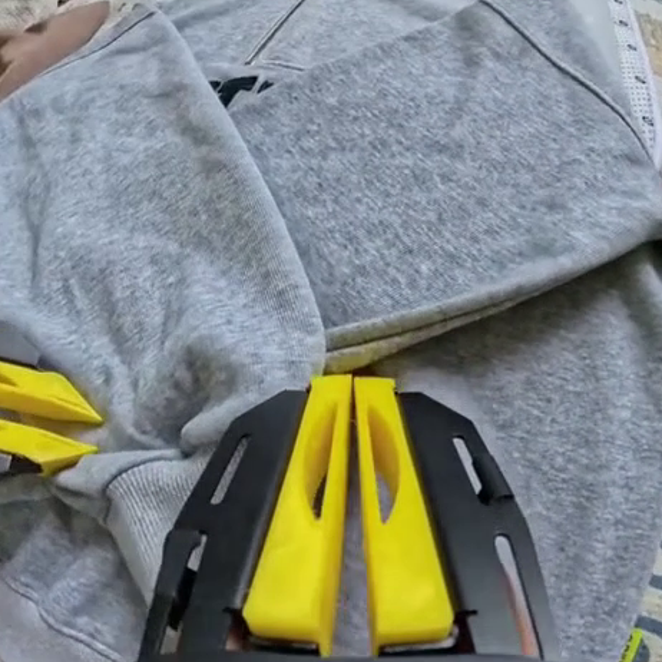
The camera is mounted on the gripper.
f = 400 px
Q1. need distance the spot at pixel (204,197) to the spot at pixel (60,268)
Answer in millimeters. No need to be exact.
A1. roughly 127 mm

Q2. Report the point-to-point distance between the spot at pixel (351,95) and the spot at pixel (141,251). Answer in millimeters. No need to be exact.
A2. roughly 220 mm

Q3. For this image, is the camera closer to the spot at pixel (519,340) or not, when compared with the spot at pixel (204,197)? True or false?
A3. true

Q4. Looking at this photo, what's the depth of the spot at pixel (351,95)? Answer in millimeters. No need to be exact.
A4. roughly 328 mm

